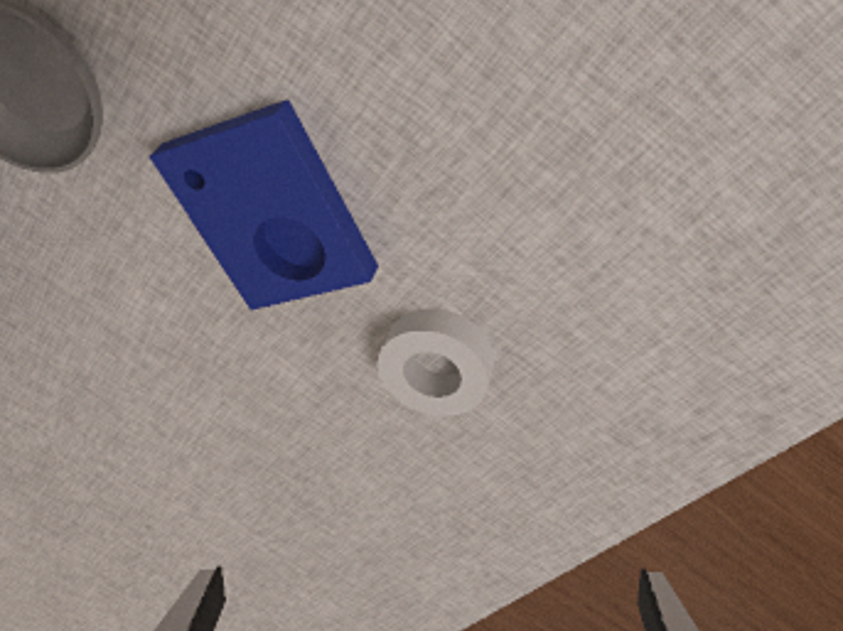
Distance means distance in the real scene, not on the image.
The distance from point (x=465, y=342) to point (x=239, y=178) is 14 centimeters.
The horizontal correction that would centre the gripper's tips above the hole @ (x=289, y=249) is 17 centimeters.
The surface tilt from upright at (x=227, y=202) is 90 deg.
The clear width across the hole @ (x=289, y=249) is 4 centimeters.
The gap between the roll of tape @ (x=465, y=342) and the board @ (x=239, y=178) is 3 centimeters.
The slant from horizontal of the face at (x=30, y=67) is 0 deg.
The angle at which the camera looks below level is 49 deg.
